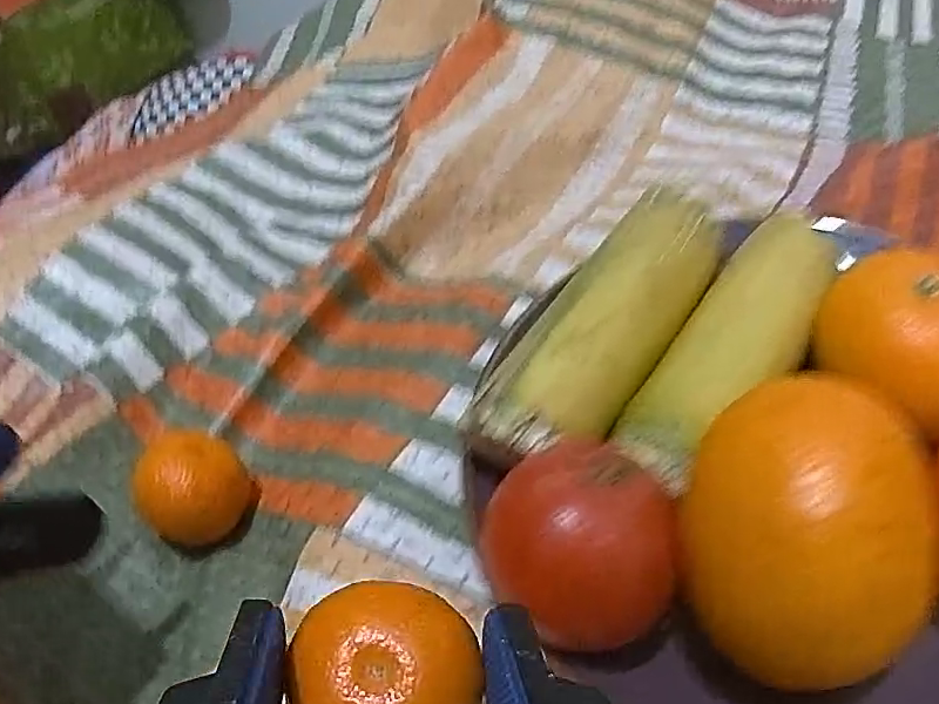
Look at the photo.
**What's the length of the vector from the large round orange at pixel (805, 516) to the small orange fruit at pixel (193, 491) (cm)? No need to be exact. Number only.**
17

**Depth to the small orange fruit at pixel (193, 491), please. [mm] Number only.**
214

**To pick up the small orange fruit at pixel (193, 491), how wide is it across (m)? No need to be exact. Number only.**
0.04

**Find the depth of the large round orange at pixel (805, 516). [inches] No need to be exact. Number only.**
5

